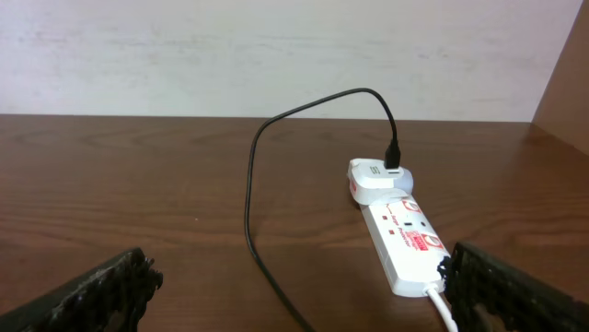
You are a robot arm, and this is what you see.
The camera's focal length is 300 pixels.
Estimate depth: the surface at 20,291. (in centimetres) A rough figure will do.

I'd say 27cm.

How far off is the surface at 222,188 from whoever took this picture, in centimetres? A rough figure will do.

I'd say 40cm.

So how far away from us is the surface at 465,65 in this picture, in centimetres? A rough figure will do.

That's 60cm.

